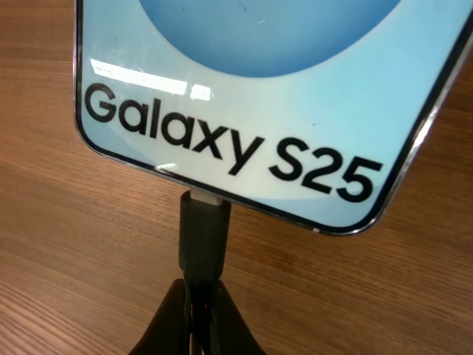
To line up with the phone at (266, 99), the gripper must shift right.
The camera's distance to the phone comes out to 60 millimetres.
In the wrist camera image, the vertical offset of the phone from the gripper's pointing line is 59 millimetres up.
